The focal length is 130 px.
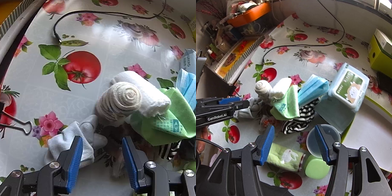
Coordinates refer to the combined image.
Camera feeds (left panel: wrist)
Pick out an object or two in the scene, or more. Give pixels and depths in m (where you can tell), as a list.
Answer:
- rolled beige cloth (123,95): 0.141 m
- white towel (145,91): 0.173 m
- binder clip (14,123): 0.182 m
- green cloth (170,121): 0.158 m
- black cable (102,12)

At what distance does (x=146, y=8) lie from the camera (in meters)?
0.34

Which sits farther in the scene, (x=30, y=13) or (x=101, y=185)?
(x=30, y=13)

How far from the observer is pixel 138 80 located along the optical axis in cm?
19.7

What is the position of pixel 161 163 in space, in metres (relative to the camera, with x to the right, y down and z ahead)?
(0.120, 0.122, 0.203)

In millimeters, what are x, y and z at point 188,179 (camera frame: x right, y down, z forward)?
(54, 48, 53)

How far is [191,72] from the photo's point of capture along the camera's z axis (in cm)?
22.5

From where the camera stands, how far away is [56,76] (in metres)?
0.22

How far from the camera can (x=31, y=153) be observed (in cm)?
17.5

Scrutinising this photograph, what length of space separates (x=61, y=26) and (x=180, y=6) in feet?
1.54

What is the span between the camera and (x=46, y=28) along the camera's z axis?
23.6cm

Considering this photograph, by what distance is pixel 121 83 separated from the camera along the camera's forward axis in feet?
0.50

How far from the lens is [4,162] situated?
0.521 ft

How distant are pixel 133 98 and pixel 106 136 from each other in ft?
0.30

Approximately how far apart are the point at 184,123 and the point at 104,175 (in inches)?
5.75

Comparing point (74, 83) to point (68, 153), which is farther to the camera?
point (74, 83)

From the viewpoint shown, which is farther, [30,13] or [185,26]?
[185,26]

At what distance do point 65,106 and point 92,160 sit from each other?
0.09m
